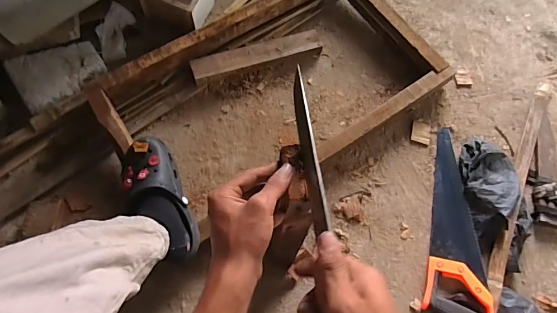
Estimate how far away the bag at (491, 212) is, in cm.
80.4
